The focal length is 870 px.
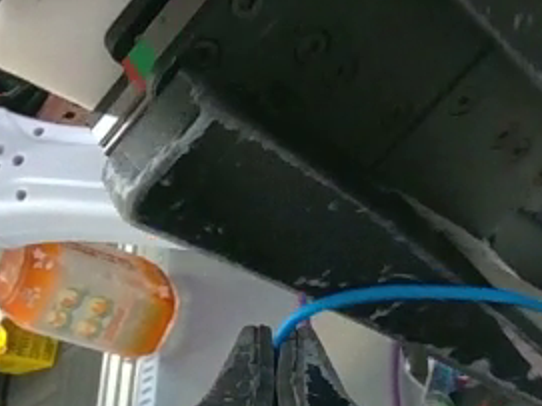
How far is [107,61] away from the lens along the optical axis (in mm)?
136

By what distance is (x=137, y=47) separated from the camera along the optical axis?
0.130 metres

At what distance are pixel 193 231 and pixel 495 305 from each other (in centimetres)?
4.8

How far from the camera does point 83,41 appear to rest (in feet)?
0.434

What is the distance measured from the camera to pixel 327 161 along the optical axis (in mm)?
133

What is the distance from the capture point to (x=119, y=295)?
75.5 centimetres

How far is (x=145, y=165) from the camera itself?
12.3cm

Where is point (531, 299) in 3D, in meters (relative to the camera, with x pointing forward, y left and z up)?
(0.138, -0.042, -0.016)

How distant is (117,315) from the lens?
75.7cm

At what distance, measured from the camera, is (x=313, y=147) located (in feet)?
0.439

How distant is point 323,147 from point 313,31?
19mm

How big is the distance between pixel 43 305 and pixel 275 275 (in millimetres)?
624

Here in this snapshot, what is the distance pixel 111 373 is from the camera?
867 millimetres

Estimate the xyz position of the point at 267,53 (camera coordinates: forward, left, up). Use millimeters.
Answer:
(129, 1, 22)

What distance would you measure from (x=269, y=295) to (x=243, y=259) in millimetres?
558

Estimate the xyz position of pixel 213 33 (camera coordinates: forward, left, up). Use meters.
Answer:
(0.124, 0.008, 0.024)
